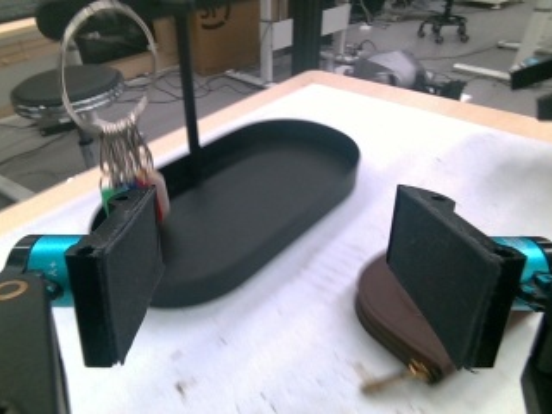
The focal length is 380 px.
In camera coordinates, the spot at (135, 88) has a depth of 2.40 meters.
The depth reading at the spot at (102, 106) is 1.00 meters.
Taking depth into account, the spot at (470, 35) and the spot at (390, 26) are 0.67 meters apart.
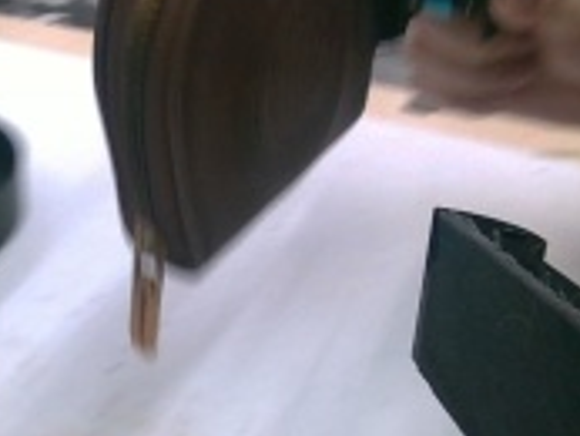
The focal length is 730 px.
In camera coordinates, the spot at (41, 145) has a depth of 0.43 meters.
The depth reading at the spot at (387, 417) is 0.29 meters.
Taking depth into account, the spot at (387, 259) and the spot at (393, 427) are 0.11 meters apart.
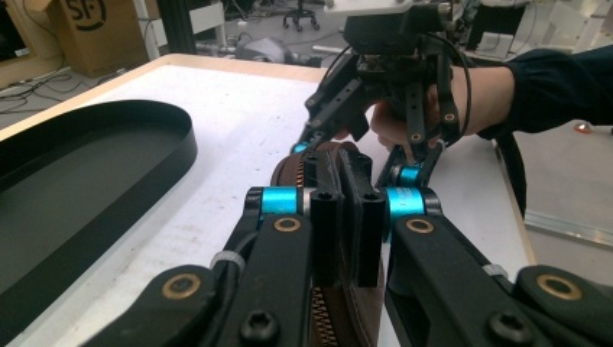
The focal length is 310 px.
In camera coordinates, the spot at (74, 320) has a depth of 0.18 meters.
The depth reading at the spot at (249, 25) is 3.33 meters.
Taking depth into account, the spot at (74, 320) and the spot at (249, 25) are 3.59 meters apart.
